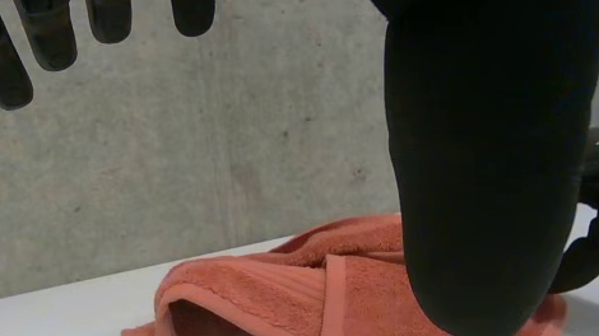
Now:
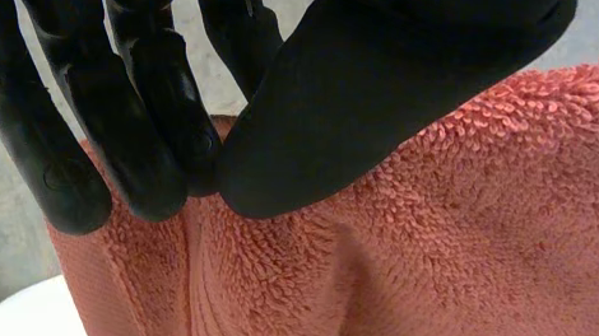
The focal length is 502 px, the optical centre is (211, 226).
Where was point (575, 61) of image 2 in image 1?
hidden
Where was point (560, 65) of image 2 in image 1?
hidden
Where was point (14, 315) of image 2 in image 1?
out of view
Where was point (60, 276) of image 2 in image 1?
out of view
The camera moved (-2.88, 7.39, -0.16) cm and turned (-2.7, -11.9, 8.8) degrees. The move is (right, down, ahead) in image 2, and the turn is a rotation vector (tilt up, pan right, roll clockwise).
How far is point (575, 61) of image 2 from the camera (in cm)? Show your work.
Same point in image 1: hidden, so can't triangulate
Estimated depth ≈ 71.4 cm
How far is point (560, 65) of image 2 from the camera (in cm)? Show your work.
Same point in image 1: hidden, so can't triangulate
Estimated depth ≈ 71.3 cm
